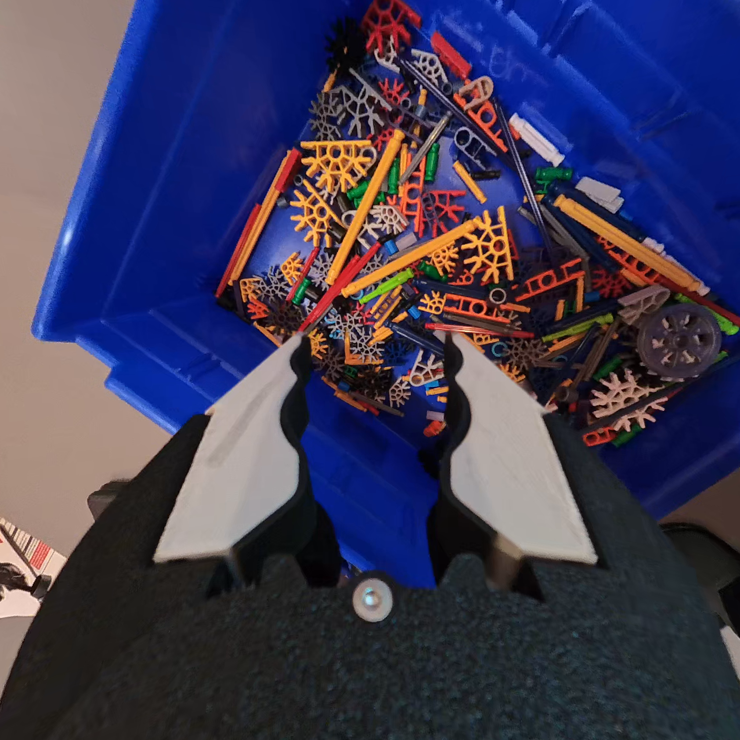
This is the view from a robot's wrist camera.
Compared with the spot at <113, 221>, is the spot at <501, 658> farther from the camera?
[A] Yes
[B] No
[B]
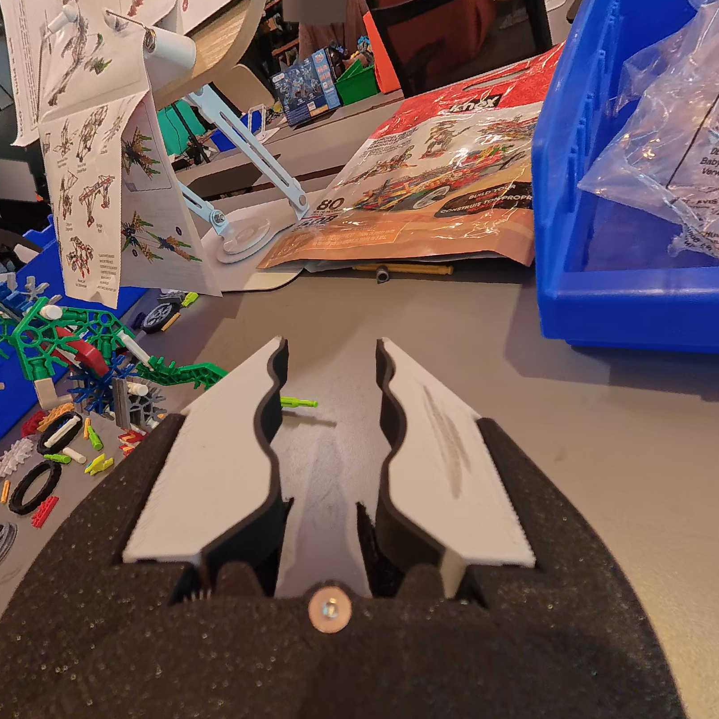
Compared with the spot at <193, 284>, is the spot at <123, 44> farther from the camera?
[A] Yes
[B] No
[B]
